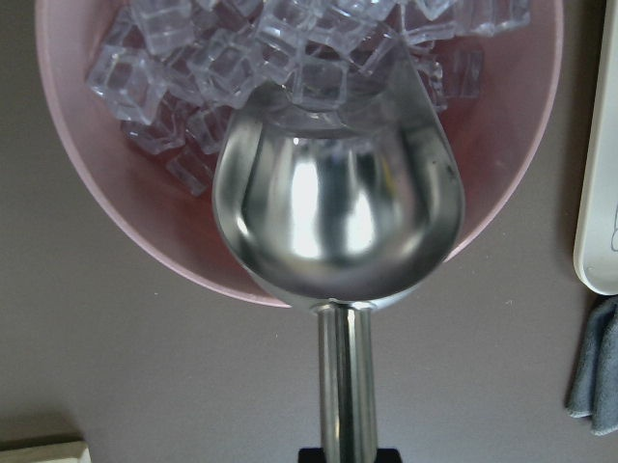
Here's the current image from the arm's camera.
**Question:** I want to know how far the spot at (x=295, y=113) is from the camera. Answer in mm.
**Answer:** The picture puts the spot at (x=295, y=113) at a depth of 159 mm.

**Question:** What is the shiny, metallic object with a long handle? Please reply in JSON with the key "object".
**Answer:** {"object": "metal scoop"}

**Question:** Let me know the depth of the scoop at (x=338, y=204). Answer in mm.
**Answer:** From the viewpoint of this photo, the scoop at (x=338, y=204) is 143 mm away.

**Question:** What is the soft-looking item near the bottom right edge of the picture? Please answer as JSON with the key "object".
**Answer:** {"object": "folded grey cloth"}

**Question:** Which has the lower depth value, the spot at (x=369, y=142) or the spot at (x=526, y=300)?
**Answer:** Of the spot at (x=369, y=142) and the spot at (x=526, y=300), the shallower in depth is the spot at (x=369, y=142).

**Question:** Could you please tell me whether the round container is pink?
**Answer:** Yes, the round container is pink.

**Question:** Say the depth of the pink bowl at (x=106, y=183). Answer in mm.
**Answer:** The scene depth at the pink bowl at (x=106, y=183) is 179 mm.

